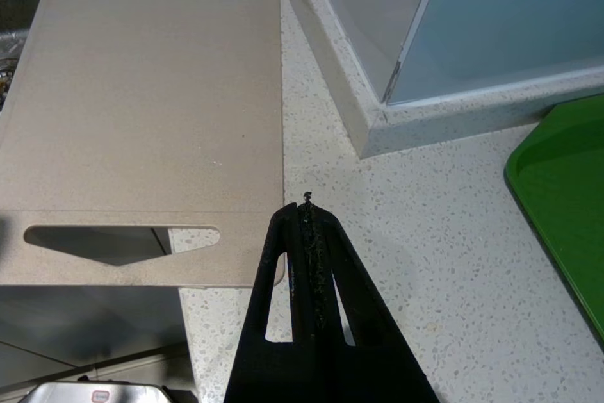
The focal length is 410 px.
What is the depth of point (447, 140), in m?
0.35
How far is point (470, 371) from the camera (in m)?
0.27
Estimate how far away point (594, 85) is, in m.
0.35
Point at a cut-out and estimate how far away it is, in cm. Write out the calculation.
Pixel: (118, 245)
Edge pixels: (36, 245), (209, 245)
Size in the image = 209 − 36 = 173 px
Actual size ≈ 13.7 cm
Depth = focal length × actual size ÷ size in the image = 410 × 13.7 ÷ 173 = 32.5 cm
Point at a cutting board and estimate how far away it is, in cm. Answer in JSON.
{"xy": [138, 138], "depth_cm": 34.8}
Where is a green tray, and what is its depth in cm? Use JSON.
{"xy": [588, 170], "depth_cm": 34.9}
